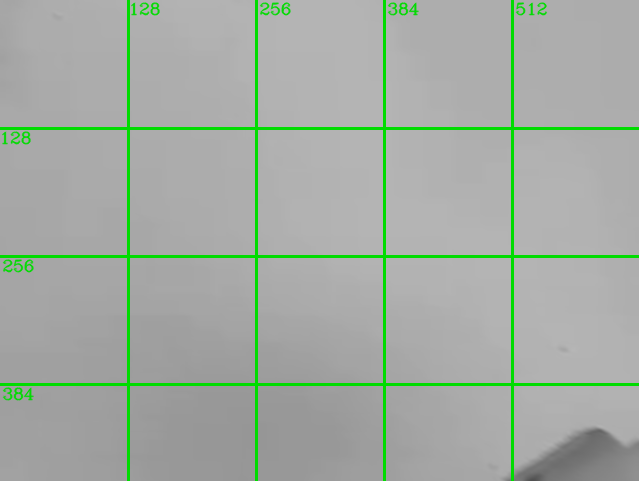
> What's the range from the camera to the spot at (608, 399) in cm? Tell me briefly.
It's roughly 35 centimetres from the lens.
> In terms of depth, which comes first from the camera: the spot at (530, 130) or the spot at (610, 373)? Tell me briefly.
The spot at (530, 130) is nearer.
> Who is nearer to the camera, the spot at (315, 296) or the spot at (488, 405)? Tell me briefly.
Pretty sure it's the spot at (315, 296).
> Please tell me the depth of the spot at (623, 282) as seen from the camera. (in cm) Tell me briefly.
30 centimetres or so.
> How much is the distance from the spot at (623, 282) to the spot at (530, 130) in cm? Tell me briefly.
Approximately 9 centimetres.
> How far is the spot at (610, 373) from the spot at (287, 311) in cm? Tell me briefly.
They're about 16 centimetres apart.
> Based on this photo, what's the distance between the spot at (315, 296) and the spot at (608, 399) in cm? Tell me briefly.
approx 16 centimetres
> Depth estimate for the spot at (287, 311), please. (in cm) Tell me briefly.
Somewhere near 30 centimetres.
